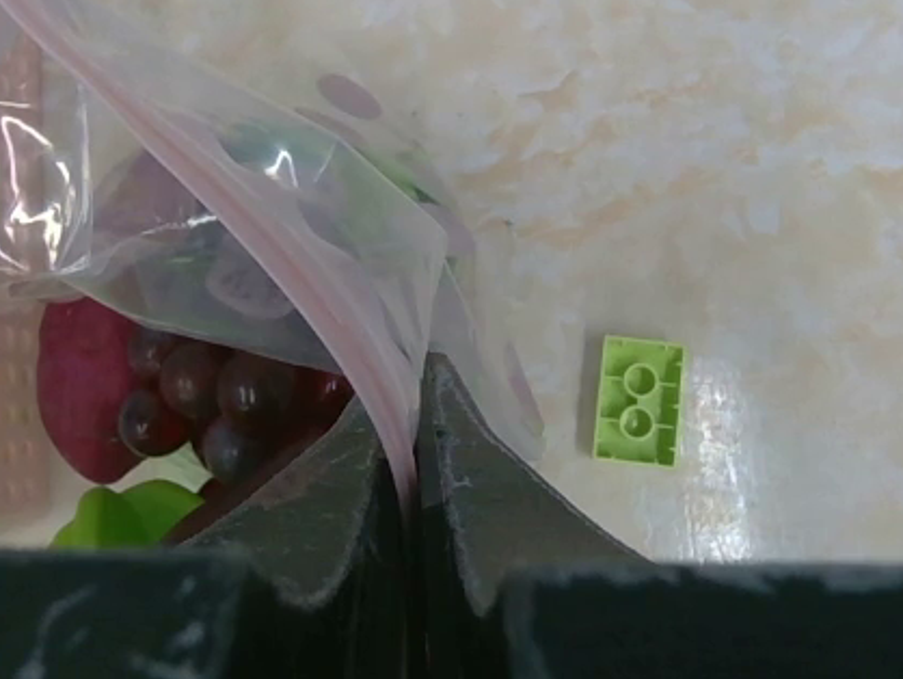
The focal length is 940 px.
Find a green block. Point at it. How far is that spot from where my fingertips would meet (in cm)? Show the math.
Where the fingertips would meet: pixel (414, 369), depth ≈ 14.9 cm
Green block: pixel (644, 364), depth ≈ 35.9 cm
Ahead = object depth − fingertip depth = 35.9 − 14.9 = 21.0 cm
Right of the fingertips ≈ 8.3 cm
Down from the fingertips ≈ 2.7 cm
Total distance = √(ahead² + right² + down²) = √(21.0² + 8.3² + 2.7²) = 22.7 cm
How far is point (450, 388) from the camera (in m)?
0.126
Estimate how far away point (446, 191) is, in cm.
39.7
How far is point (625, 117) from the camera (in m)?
0.398
